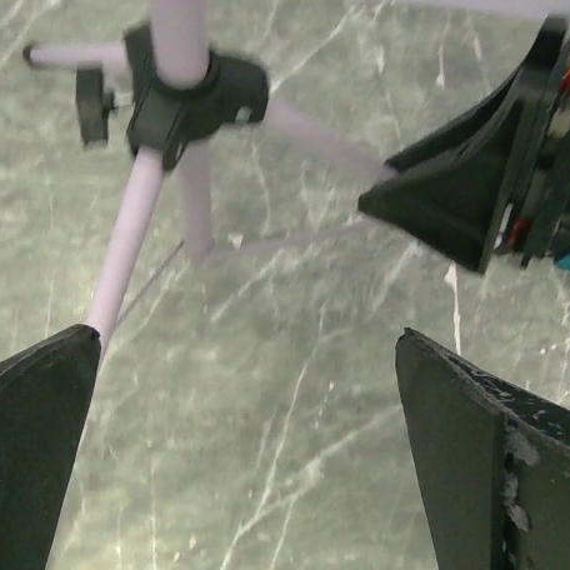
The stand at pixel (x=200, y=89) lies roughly 0.102 metres from the fingertips.
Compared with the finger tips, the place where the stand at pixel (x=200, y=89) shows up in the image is higher.
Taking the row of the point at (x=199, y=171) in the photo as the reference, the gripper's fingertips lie below it.
